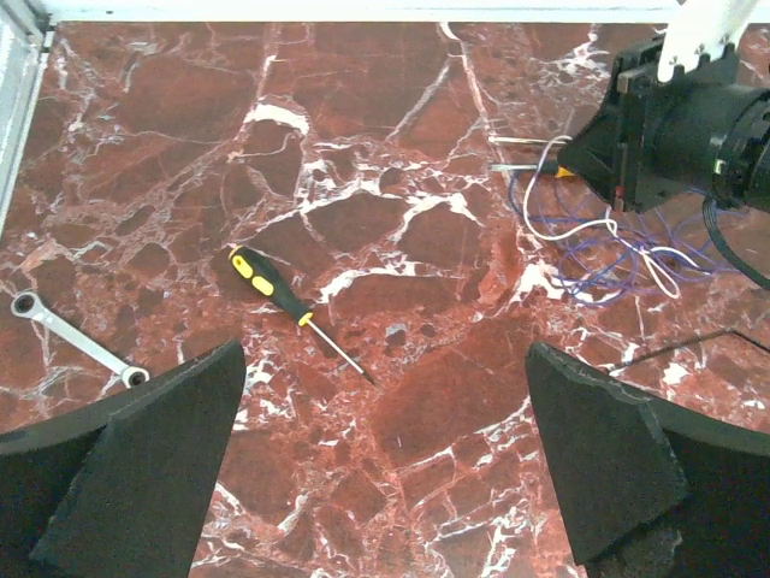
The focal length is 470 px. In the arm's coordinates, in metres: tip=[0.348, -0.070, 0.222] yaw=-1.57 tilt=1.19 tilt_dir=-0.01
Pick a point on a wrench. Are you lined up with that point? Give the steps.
Wrench: pixel (28, 306)
Spot straight below the gripper: (374, 404)
Gap right in the picture ≈ -0.289 m
Gap up in the picture ≈ 0.078 m
Picture right, in the arm's axes = (cos(yaw), sin(yaw)) = (cos(-1.57), sin(-1.57)) = (0.001, -1.000)
Picture up, in the arm's axes = (-sin(yaw), cos(yaw)) = (1.000, 0.001)
Move = gap right * picture right + gap up * picture up = -0.289 * (0.001, -1.000) + 0.078 * (1.000, 0.001) = (0.078, 0.289) m
Target = tip + move = (0.348, -0.070) + (0.078, 0.289) = (0.426, 0.219) m
Length of the move = sqrt(0.078^2 + 0.289^2) = 0.299 m
Lined up (within 0.02 m)? 0.299 >= 0.02, so no
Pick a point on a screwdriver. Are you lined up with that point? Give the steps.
Screwdriver: pixel (249, 264)
Spot straight below the gripper: (374, 404)
Gap right in the picture ≈ -0.101 m
Gap up in the picture ≈ 0.108 m
Picture right, in the arm's axes = (cos(yaw), sin(yaw)) = (cos(-1.57), sin(-1.57)) = (0.001, -1.000)
Picture up, in the arm's axes = (-sin(yaw), cos(yaw)) = (1.000, 0.001)
Move = gap right * picture right + gap up * picture up = -0.101 * (0.001, -1.000) + 0.108 * (1.000, 0.001) = (0.108, 0.101) m
Target = tip + move = (0.348, -0.070) + (0.108, 0.101) = (0.456, 0.031) m
Length of the move = sqrt(0.108^2 + 0.101^2) = 0.148 m
Lined up (within 0.02 m)? 0.148 >= 0.02, so no
